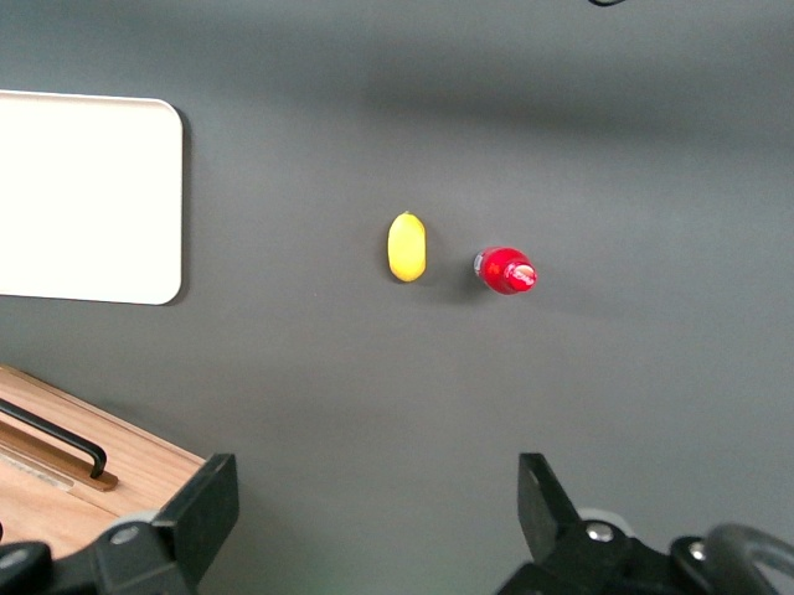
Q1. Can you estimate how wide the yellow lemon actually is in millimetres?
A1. Roughly 47 mm.

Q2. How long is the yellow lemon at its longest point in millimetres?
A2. around 87 mm

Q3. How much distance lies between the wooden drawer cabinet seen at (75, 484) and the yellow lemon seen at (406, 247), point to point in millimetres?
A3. Looks like 449 mm.

